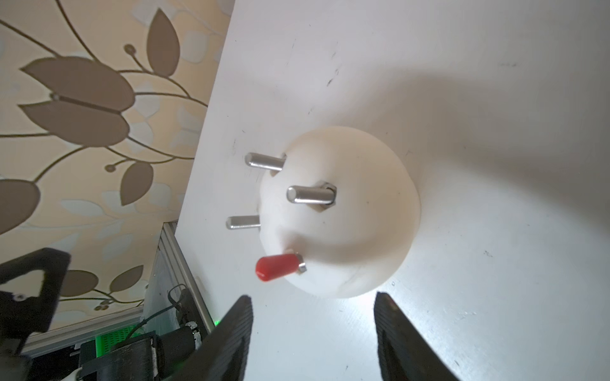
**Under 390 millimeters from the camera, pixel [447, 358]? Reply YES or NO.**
YES

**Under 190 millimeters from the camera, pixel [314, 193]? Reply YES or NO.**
YES

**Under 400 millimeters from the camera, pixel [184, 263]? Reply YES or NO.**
NO

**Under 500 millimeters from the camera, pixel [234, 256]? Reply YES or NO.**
YES

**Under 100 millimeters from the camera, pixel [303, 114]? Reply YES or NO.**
NO

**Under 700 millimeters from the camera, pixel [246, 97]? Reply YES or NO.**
YES

